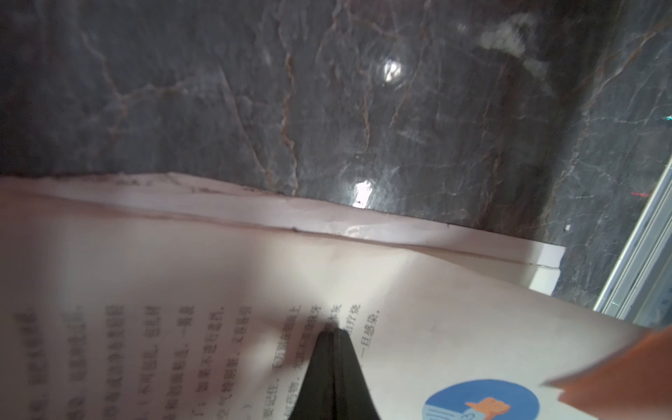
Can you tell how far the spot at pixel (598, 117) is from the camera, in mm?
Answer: 116 millimetres
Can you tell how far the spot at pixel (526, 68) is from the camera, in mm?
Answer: 93 millimetres
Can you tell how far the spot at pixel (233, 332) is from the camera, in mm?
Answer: 80 millimetres
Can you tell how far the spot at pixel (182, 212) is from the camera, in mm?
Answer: 67 millimetres
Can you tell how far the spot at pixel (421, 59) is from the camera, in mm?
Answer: 78 millimetres
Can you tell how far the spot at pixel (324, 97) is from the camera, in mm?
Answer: 71 millimetres
